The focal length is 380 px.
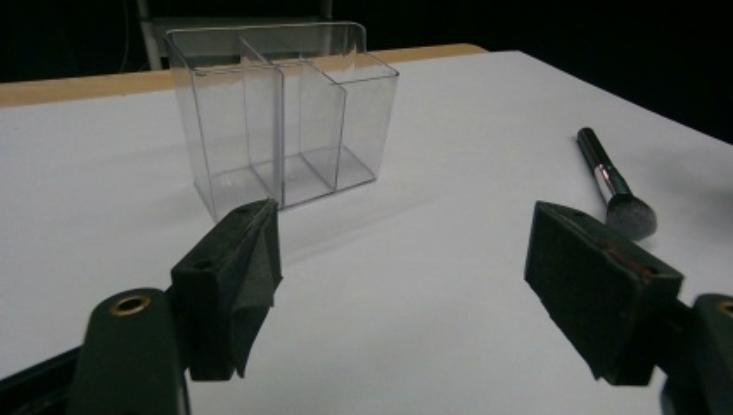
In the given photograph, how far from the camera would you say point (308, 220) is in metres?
0.25

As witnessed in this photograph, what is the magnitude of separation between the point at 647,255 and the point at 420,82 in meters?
0.43

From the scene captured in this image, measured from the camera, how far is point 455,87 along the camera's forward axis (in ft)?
1.56

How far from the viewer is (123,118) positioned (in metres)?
0.32

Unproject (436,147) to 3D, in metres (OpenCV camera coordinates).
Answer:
(0.065, -0.056, 0.353)

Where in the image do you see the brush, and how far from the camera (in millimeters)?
(612,182), 312 millimeters

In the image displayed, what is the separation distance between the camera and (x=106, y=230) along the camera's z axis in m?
0.22

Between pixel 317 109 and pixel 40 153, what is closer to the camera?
pixel 317 109

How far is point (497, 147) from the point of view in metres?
0.37

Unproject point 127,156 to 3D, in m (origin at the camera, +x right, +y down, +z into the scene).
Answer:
(-0.179, -0.038, 0.278)

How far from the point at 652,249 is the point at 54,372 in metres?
0.35

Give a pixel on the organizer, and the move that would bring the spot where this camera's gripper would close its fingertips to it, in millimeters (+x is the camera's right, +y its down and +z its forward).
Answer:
[280, 111], offset (-57, -60, 92)

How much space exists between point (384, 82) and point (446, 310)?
0.14m

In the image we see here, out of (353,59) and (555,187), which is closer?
(353,59)

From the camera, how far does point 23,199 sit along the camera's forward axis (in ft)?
0.76

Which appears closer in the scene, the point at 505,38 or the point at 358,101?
the point at 358,101

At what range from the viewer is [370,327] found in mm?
197

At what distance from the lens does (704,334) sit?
58mm

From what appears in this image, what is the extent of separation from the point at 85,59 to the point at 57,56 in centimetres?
23.2
